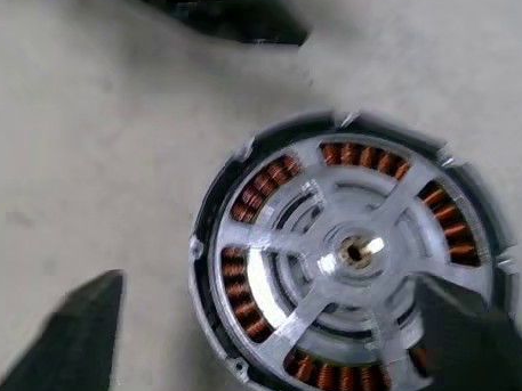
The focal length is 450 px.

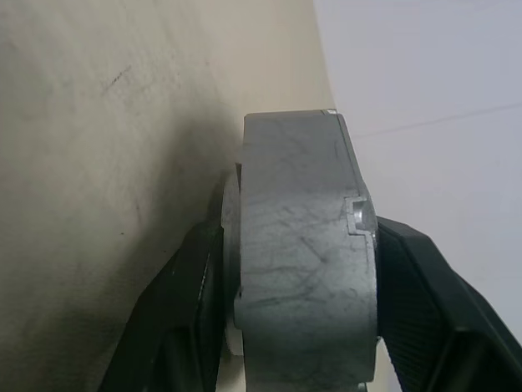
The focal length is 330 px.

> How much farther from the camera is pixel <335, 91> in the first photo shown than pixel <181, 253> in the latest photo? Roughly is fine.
4 inches.
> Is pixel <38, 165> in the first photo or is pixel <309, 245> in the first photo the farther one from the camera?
Pixel <38, 165> in the first photo.
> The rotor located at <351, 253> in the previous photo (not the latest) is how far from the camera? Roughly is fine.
5 inches.
